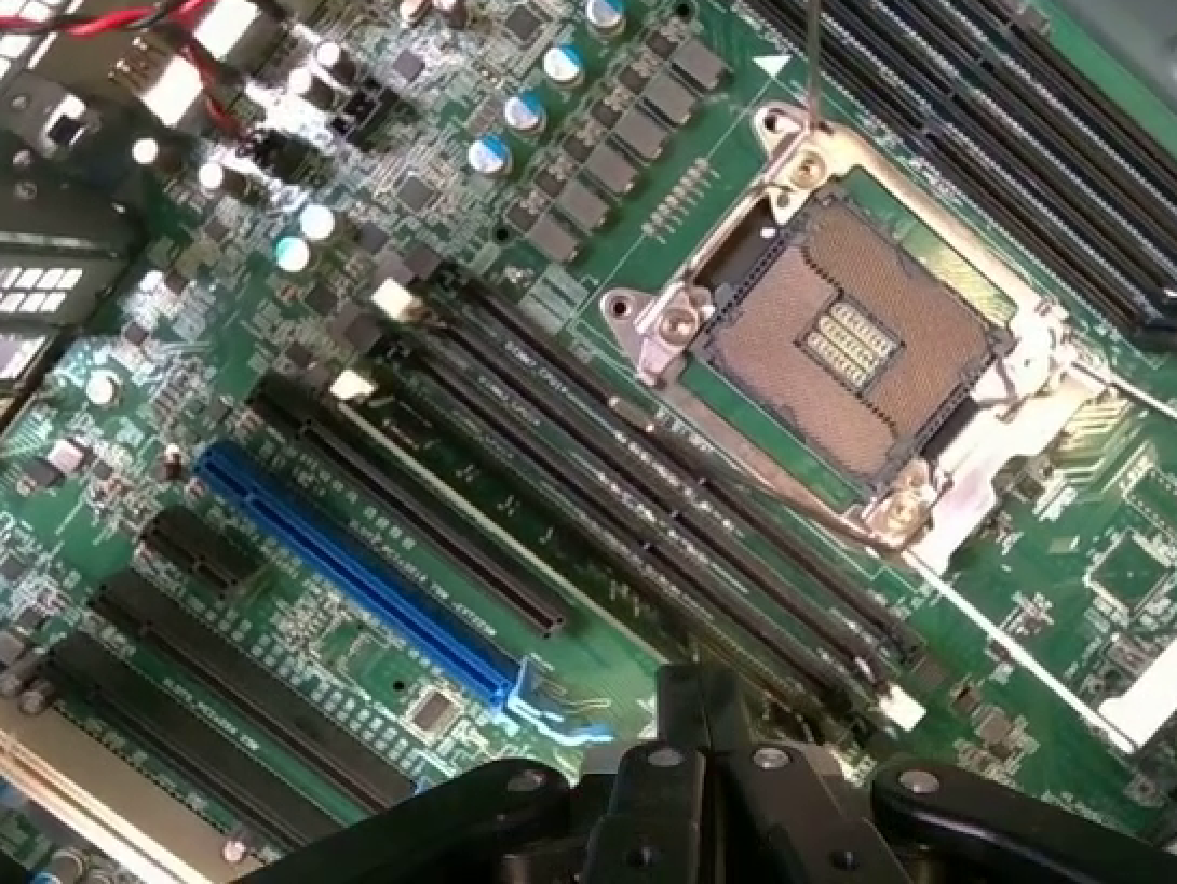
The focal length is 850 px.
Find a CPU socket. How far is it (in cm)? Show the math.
Location: (851, 355)
Edge pixels: (744, 473), (957, 218)
Size in the image = sqrt((957 - 744)**2 + (473 - 218)**2) = 332 px
Real size ~ 7.9 cm
Depth = focal length * real size / size in the image = 850 * 7.9 / 332 = 20.2 cm
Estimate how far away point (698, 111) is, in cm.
19.8
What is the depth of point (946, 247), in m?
0.201
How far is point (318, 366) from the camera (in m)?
0.200
